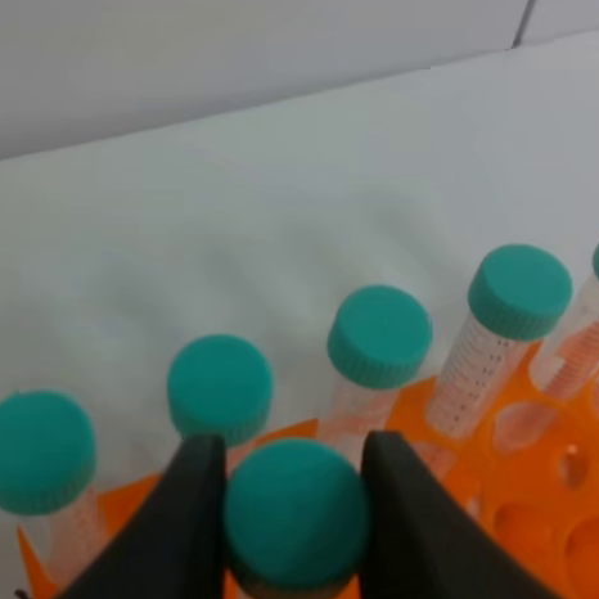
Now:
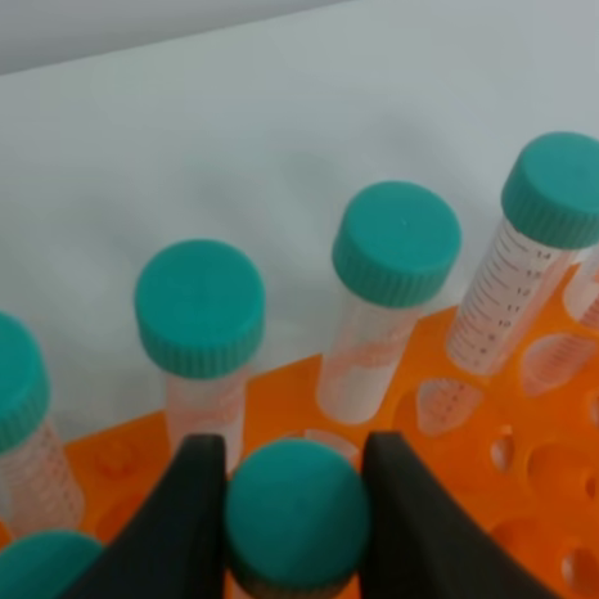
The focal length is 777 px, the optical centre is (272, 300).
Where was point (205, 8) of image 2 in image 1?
[215, 89]
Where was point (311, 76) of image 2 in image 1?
[311, 152]
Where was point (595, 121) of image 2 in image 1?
[569, 196]
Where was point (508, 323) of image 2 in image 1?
[477, 395]
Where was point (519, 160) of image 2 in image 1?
[481, 268]
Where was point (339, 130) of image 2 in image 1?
[336, 203]
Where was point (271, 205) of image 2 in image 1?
[274, 272]
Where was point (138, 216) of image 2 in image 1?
[153, 282]
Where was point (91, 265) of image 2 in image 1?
[111, 327]
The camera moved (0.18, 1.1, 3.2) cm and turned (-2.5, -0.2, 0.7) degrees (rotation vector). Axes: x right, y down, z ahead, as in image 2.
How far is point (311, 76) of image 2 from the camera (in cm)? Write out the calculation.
In image 1: (311, 152)
Lens distortion: small
Without the rotation = (311, 152) rotated by (2.5, 0.2, -0.7) degrees = (312, 116)
Parallax in y = 116 - 76 = 40 px
Pixels from centre = 116 - 300 = -184 px
Depth = (focal length * move down - pixels from centre * move ahead) / parallax = (777 * 1.1 - (-184) * 3.2) / 40 = (854.7 - (-588.8)) / 40 = 1443.5 / 40 = 36.1 cm
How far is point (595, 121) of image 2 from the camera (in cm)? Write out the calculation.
In image 1: (569, 196)
Lens distortion: small
Without the rotation = (569, 196) rotated by (2.5, 0.2, -0.7) degrees = (573, 157)
Parallax in y = 157 - 121 = 36 px
Pixels from centre = 157 - 300 = -143 px
Depth = (focal length * move down - pixels from centre * move ahead) / parallax = (777 * 1.1 - (-143) * 3.2) / 36 = (854.7 - (-457.6)) / 36 = 1312.3 / 36 = 36.5 cm
